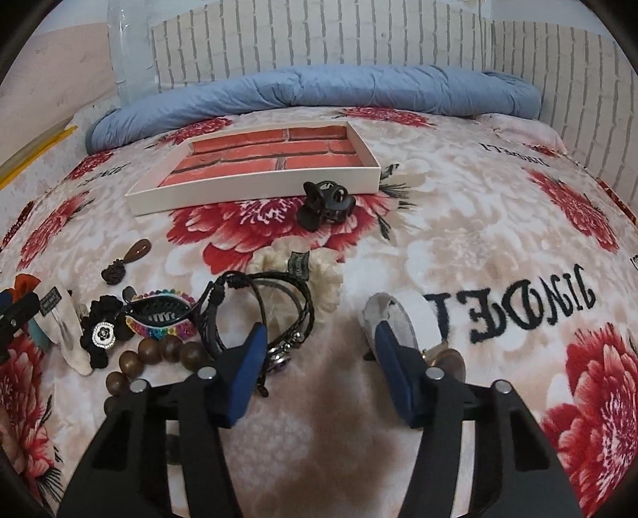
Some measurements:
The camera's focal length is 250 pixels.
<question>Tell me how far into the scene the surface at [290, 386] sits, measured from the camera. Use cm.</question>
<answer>It's roughly 12.8 cm from the lens.</answer>
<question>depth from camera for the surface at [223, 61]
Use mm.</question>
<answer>It's about 849 mm away.</answer>
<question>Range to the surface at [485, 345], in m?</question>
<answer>That's 0.136 m.</answer>
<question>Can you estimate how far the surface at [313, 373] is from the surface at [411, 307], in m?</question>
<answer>~0.068 m</answer>
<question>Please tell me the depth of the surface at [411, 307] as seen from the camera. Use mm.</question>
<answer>About 121 mm from the camera.</answer>
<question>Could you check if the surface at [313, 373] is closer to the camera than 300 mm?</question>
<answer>Yes.</answer>
